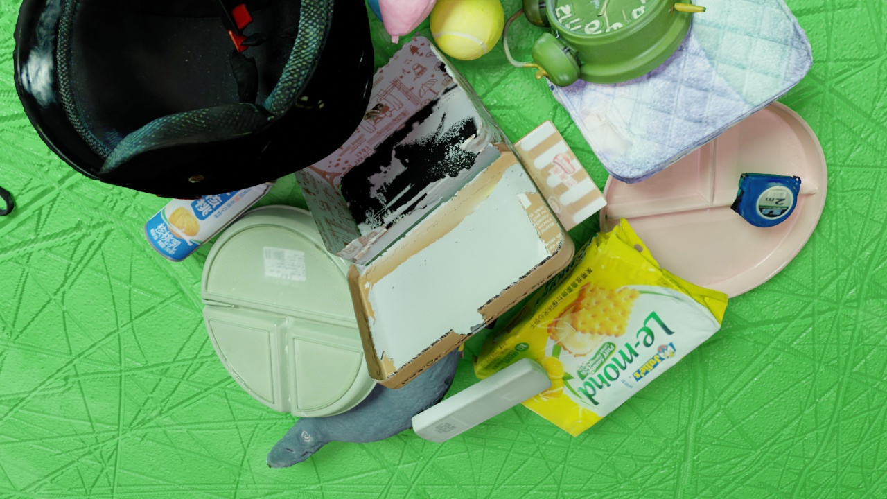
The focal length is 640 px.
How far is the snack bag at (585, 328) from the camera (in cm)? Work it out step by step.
Edges: (475, 373), (726, 296)
True size ≈ 28.0 cm
Apparent size = √((726 - 475)² + (373 - 296)²) = 263 px
Distance from the camera = focal length × true size / apparent size = 640 × 28.0 / 263 = 68.1 cm
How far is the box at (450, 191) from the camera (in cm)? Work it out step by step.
Edges: (376, 71), (534, 290)
True size ≈ 22.5 cm
Apparent size = √((534 - 376)² + (290 - 71)²) = 270 px
Distance from the camera = focal length × true size / apparent size = 640 × 22.5 / 270 = 53.3 cm
